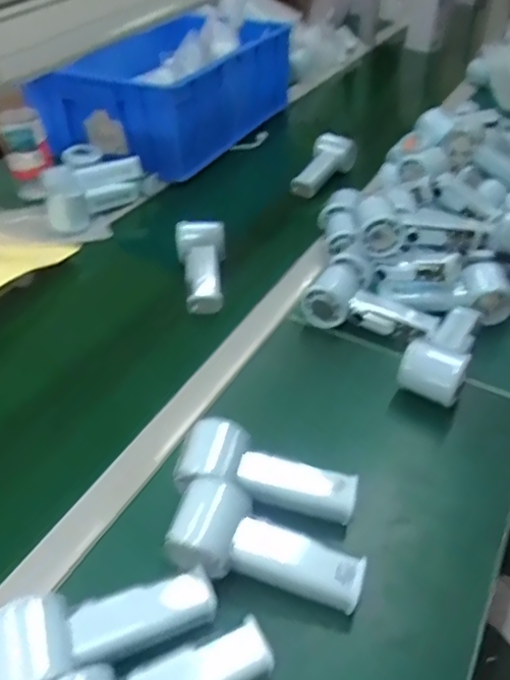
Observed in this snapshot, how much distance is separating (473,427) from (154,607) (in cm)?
37.5

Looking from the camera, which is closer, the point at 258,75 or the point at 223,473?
the point at 223,473

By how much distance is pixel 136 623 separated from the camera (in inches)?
15.81

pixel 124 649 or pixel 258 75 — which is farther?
pixel 258 75

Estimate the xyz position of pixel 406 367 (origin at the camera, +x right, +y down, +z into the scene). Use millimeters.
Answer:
(159, 29, 597)

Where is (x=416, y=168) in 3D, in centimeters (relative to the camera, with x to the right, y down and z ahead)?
(23.2, -24.6, 81.4)

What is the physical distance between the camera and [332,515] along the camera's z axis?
1.586ft

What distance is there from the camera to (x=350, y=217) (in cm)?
76.5

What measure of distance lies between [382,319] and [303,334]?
98 mm

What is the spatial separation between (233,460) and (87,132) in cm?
79.8

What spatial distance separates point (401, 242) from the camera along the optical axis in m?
0.699

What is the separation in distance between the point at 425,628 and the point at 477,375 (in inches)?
10.93

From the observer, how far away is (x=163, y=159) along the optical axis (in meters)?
1.021

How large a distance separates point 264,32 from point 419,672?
55.54 inches

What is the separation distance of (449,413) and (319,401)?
0.160 m

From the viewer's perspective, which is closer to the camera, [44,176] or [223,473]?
[223,473]

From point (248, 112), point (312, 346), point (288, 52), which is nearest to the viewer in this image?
point (312, 346)

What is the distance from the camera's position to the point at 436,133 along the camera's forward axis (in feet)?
3.205

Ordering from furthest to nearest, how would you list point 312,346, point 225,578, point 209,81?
point 209,81, point 312,346, point 225,578

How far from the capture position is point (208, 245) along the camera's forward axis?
76.2 centimetres

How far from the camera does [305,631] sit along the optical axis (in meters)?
0.428

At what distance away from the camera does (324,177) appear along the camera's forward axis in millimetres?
973

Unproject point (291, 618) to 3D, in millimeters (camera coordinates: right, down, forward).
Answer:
(28, 209, 433)
